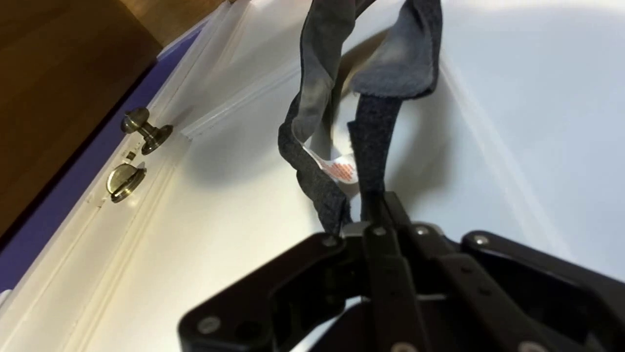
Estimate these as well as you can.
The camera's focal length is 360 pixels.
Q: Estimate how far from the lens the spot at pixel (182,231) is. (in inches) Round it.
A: Somewhere near 15 inches.
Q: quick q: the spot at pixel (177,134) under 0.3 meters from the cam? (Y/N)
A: N.
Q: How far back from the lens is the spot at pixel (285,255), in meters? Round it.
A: Its depth is about 0.11 meters.
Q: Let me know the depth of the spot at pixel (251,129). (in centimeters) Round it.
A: The depth is 47 centimeters.
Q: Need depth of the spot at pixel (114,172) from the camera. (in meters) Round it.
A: Estimated at 0.53 meters.
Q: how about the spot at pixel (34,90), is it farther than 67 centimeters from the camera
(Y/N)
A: Y.
